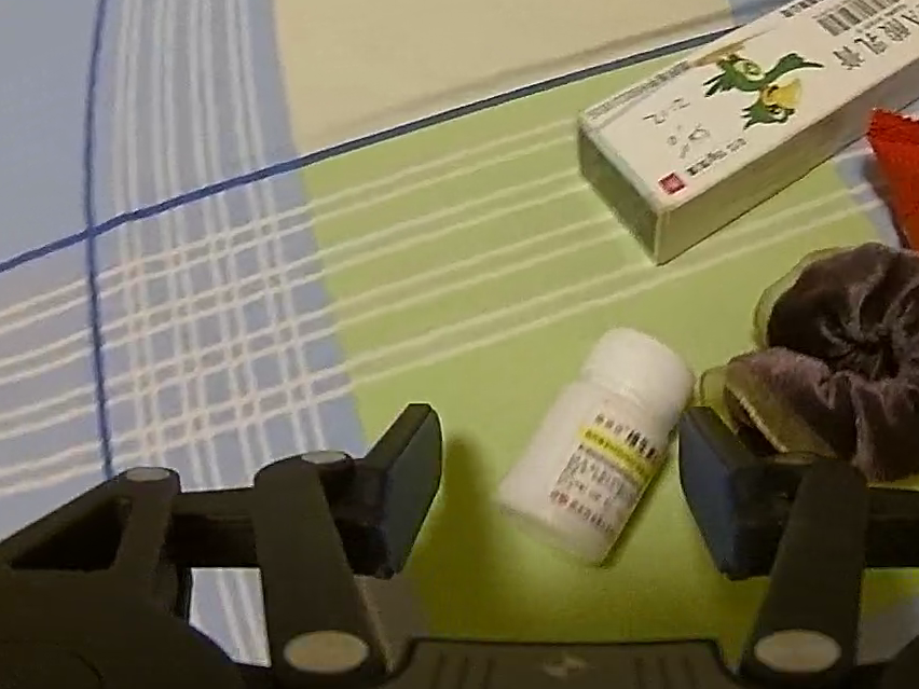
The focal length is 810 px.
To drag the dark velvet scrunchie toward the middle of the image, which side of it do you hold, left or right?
Left
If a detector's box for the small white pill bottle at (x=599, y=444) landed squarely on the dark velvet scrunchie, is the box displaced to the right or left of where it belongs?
Right
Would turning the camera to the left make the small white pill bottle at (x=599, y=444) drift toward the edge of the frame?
Yes
